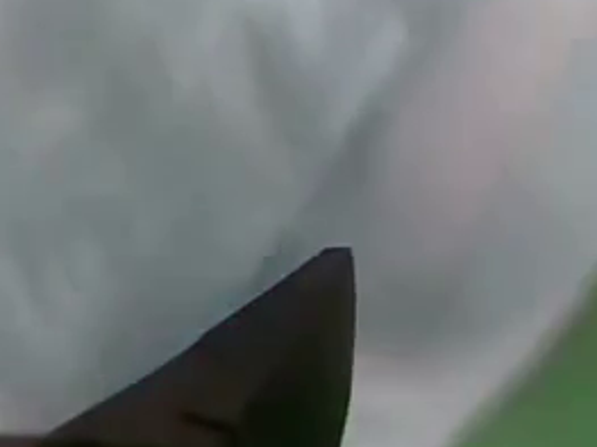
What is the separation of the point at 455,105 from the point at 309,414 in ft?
0.271

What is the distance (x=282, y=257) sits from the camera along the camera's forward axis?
16.5 cm

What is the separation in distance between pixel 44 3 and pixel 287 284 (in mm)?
81

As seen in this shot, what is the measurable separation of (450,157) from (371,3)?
1.38 inches

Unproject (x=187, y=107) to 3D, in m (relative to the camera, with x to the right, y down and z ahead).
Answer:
(-0.021, -0.023, 0.150)

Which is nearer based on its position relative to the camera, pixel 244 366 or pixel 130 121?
pixel 244 366

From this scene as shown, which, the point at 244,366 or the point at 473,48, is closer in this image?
the point at 244,366

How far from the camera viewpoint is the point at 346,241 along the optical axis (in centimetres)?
15.9

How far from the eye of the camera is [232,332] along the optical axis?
0.253ft

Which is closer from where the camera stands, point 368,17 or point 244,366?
point 244,366

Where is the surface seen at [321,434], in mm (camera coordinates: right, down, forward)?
(3, 23, 85)

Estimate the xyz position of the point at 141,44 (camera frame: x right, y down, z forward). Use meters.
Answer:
(-0.029, -0.034, 0.144)

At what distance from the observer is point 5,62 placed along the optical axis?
144mm

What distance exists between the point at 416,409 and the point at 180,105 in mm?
87

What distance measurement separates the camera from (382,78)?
143 millimetres

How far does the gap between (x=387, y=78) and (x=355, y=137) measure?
0.046 feet

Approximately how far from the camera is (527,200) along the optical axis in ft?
0.486

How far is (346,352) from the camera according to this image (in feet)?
0.314

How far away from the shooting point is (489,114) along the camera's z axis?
0.467 ft

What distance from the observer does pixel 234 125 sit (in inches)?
5.94

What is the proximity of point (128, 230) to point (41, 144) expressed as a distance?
24 millimetres
